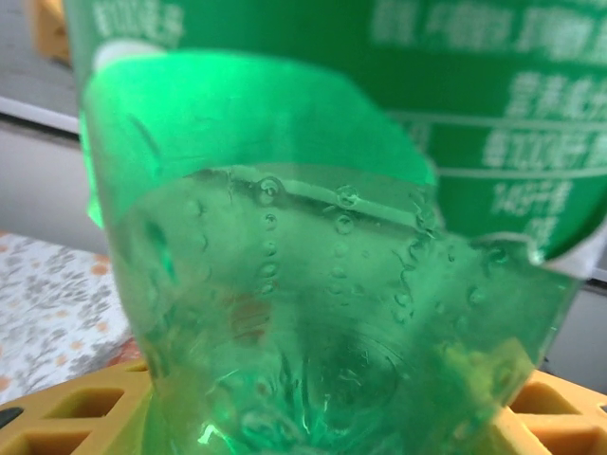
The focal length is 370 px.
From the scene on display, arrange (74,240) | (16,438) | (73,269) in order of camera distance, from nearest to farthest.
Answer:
1. (16,438)
2. (73,269)
3. (74,240)

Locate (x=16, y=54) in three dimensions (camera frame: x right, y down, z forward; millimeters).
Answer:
(-491, -301, 643)

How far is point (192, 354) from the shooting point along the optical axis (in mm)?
63

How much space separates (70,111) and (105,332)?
42.0 cm

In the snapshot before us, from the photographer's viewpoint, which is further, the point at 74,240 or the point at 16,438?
the point at 74,240

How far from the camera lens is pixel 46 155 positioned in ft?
2.46

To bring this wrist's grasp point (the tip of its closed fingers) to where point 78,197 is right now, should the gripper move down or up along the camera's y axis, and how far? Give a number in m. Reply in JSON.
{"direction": "up", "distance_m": 0.100}

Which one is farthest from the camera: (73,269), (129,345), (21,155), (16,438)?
(21,155)

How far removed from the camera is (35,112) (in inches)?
27.10

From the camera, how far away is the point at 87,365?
507 mm

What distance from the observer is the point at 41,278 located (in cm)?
61.4

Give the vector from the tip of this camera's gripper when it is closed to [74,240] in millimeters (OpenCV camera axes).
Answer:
(-513, -6, 748)

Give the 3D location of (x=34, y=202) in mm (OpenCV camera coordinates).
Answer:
(-570, -55, 796)

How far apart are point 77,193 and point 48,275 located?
23.4 cm

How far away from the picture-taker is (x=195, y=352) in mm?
62

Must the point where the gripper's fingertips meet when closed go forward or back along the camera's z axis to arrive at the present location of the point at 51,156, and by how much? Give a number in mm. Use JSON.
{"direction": "forward", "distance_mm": 659}

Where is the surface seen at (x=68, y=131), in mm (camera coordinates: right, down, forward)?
(-450, -188, 722)

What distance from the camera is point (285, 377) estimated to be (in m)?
0.06

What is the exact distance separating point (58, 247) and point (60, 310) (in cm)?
16.8

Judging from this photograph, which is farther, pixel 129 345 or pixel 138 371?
pixel 129 345

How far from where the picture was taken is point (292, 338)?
6.0 centimetres

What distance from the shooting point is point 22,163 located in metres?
0.76

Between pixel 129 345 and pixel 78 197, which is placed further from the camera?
pixel 78 197

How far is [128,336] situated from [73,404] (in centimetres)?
56.4

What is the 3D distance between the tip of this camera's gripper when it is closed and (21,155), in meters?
0.88

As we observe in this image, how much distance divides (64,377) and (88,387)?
0.52 meters

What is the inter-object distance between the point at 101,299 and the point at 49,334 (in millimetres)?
97
